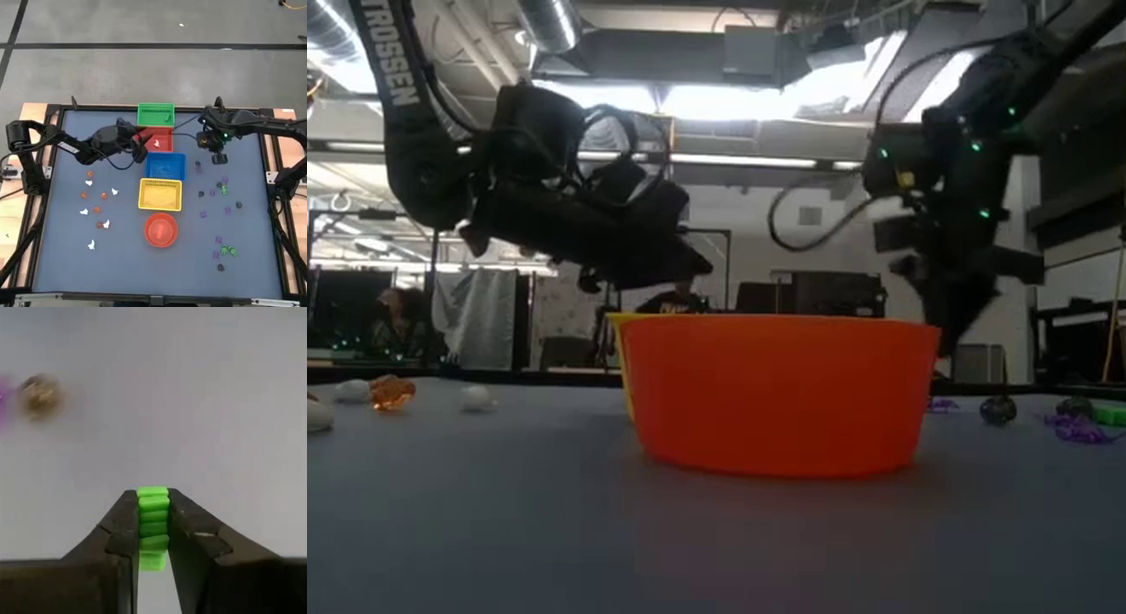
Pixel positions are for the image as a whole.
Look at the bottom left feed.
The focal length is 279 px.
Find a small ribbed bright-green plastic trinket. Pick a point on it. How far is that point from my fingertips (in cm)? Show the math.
Where the fingertips would meet: at (149, 508), depth: about 10.9 cm
Small ribbed bright-green plastic trinket: at (151, 527), depth: about 9.4 cm
Forward = object depth - fingertip depth = 9.4 - 10.9 = -1.5 cm
Right of the fingertips: about -0.1 cm
Down from the fingertips: about 0.4 cm
Distance = sqrt(forward^2 + right^2 + down^2) = sqrt((-1.5)^2 + (-0.1)^2 + 0.4^2) = 1.6 cm
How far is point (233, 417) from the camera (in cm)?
16.1
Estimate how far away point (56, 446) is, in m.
0.149
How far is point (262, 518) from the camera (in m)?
0.174
